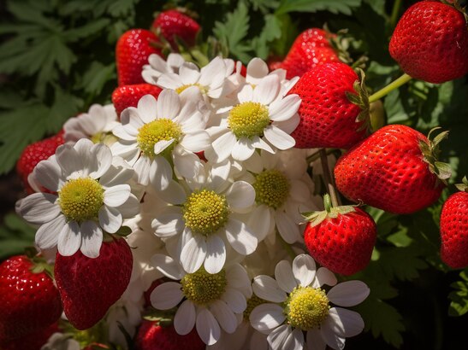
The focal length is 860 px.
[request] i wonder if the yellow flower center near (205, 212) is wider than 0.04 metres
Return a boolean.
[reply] false
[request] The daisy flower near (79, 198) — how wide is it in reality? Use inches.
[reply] 1.6
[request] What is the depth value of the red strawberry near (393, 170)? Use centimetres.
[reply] 28.8
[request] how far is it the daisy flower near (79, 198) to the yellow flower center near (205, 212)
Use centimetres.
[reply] 4.3
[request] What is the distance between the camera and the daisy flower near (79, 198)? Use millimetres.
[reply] 290
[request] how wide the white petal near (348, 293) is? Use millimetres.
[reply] 8
